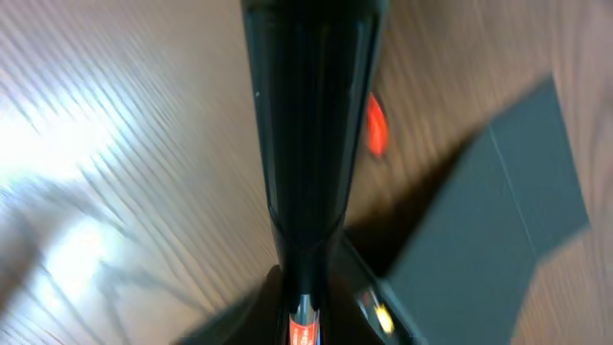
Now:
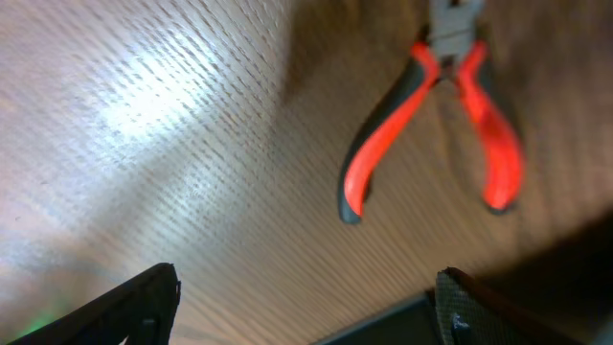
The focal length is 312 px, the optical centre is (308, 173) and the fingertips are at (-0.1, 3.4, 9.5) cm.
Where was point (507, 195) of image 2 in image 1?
[380, 142]
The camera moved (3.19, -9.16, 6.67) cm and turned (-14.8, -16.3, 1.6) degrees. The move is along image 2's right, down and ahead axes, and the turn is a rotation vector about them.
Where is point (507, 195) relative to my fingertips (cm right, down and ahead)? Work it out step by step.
Match in image 1: (380, 142)
Lens distortion: small
With the camera's turn undone = (380, 142) rotated by (14.8, 16.3, -1.6) degrees = (490, 43)
Parallax in y = 43 - 195 = -152 px
Pixels from centre = 43 - 173 = -130 px
Depth = (focal length * move down - pixels from centre * move ahead) / parallax = (312 * (-9.16) - (-130) * 6.67) / (-152) = (-2857.92 - (-867.1)) / (-152) = -1990.82 / (-152) = 13.1 cm
Right of the camera = (x - centre x) * depth / focal length = (507 - 308) * 13.1 / 312 = 8.4 cm
Down from the camera = (y - centre y) * depth / focal length = (195 - 173) * 13.1 / 312 = 0.9 cm
From the fingertips = (right, down, depth) - fingertips = (8.4, 0.9, 13.1) - (-0.1, 3.4, 9.5) = (8.5, -2.5, 3.6) cm
Between the fingers? no
